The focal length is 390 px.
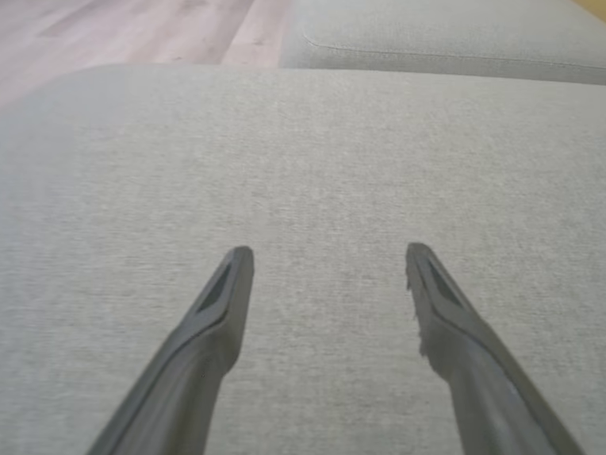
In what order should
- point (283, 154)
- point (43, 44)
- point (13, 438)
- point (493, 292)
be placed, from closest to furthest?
point (13, 438) < point (493, 292) < point (283, 154) < point (43, 44)

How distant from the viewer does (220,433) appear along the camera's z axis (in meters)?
0.136

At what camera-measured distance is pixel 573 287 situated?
17.0 cm

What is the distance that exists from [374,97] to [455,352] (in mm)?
271

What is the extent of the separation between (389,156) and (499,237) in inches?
3.30

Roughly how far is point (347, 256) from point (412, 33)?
0.461 meters

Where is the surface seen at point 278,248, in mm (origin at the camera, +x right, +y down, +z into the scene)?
(-12, 10, 190)

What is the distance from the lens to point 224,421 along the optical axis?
13.8cm

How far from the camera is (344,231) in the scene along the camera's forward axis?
197mm

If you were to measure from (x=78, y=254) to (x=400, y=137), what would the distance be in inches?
7.93

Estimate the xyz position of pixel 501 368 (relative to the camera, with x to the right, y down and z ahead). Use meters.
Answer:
(0.036, 0.025, 0.067)

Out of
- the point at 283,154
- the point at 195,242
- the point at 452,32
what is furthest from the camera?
the point at 452,32

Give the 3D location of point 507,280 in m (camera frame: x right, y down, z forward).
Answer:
(0.094, 0.025, 0.173)

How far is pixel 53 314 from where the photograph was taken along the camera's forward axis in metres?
0.170

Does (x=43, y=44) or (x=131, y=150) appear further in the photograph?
(x=43, y=44)

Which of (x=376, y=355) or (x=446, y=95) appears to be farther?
(x=446, y=95)

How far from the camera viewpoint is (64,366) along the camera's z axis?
154 millimetres

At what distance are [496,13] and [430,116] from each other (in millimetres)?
424

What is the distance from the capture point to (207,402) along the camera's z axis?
76mm

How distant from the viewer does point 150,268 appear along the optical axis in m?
0.184

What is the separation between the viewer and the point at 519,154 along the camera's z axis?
24.5 cm

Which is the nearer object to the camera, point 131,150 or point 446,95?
point 131,150

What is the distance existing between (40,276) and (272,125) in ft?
0.538
